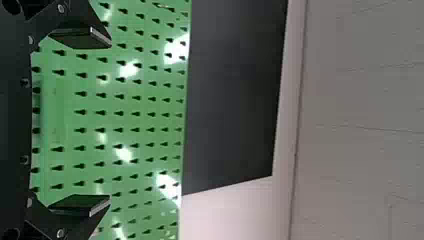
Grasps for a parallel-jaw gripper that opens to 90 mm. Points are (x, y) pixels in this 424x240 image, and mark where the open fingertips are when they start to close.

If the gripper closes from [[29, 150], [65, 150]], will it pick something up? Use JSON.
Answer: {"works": false, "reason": "slips"}

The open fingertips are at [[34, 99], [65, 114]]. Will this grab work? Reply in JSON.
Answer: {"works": true}

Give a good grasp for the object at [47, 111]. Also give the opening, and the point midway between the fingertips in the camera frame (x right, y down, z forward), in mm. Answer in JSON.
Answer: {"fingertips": [[33, 103], [67, 123]], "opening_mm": 80, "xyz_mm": [-388, -20, 512]}

